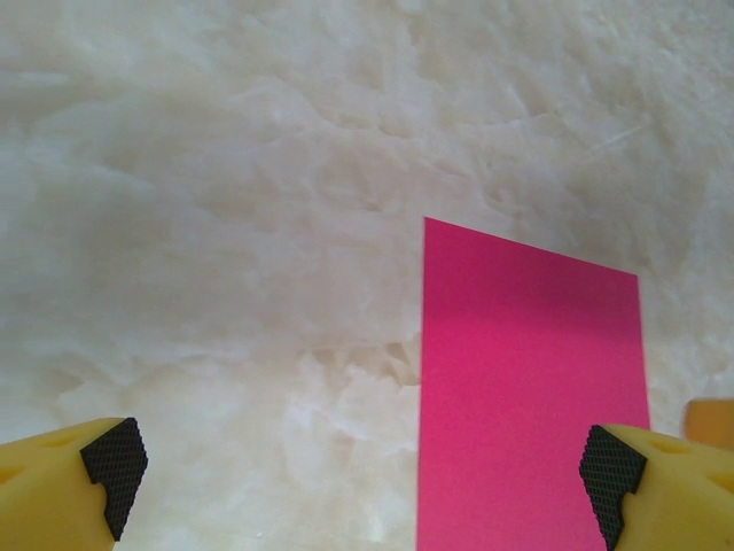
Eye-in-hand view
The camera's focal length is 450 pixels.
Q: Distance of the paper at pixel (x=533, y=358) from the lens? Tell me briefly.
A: The paper is at a depth of 25.6 cm.
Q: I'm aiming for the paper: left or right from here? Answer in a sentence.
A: For alignment with the paper, the direction of travel is right.
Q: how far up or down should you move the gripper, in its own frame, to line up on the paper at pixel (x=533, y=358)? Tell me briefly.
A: Go 8.1 cm down.
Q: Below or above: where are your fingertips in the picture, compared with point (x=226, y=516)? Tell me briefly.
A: The fingertips appear above point (x=226, y=516) in the picture.
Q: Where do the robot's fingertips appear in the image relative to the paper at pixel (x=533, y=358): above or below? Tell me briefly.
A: The robot's fingertips appear below the paper at pixel (x=533, y=358) in the image.
